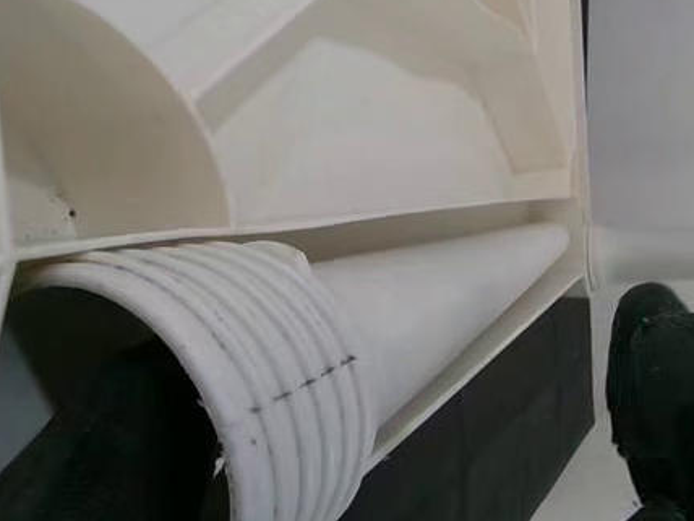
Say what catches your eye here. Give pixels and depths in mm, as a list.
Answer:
- table leg [282, 390]: 74 mm

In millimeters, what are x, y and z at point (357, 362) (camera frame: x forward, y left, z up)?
(87, -1, -14)

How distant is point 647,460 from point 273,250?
0.188ft

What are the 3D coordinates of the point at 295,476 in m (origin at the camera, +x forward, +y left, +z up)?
(0.076, 0.006, -0.025)

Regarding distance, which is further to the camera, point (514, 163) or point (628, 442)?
point (514, 163)

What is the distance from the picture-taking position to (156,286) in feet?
0.231

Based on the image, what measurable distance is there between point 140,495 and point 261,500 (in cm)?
1.2

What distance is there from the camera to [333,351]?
8.3 cm

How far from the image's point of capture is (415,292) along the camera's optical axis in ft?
0.416

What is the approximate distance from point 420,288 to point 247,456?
6.7cm

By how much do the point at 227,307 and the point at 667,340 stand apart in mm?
54

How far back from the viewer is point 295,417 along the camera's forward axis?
75 millimetres

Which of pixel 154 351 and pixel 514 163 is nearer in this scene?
pixel 154 351

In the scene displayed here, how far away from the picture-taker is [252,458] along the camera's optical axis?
0.069m

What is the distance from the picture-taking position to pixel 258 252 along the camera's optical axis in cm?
8.8

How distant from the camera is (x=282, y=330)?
7.6cm

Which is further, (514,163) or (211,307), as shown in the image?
(514,163)

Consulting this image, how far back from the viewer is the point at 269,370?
0.072 meters
